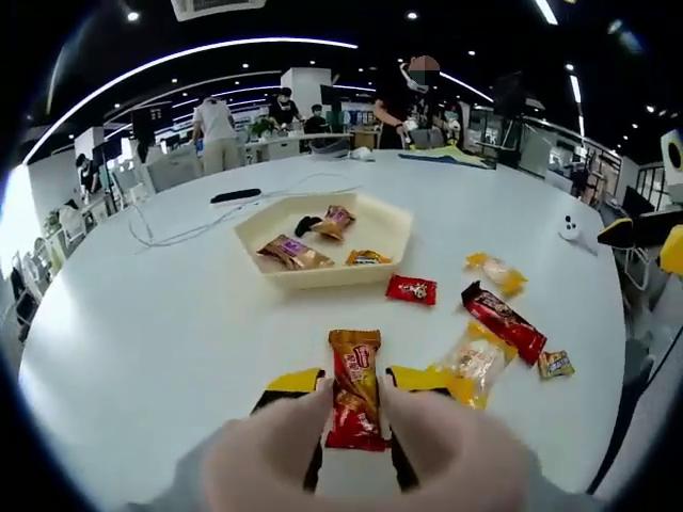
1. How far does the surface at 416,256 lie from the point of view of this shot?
9.9 in
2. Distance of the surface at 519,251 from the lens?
10.5 in
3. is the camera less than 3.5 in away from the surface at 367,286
no
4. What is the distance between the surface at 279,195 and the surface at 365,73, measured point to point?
246.4 in
